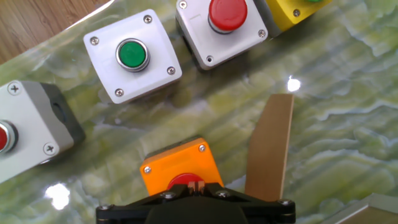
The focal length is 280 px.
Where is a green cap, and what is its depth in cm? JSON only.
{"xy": [132, 55], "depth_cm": 24.9}
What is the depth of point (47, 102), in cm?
27.5
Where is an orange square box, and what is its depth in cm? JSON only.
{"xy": [179, 165], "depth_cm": 27.9}
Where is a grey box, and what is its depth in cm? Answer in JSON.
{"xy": [28, 127], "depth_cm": 24.5}
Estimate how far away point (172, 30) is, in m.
0.336
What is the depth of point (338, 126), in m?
0.361
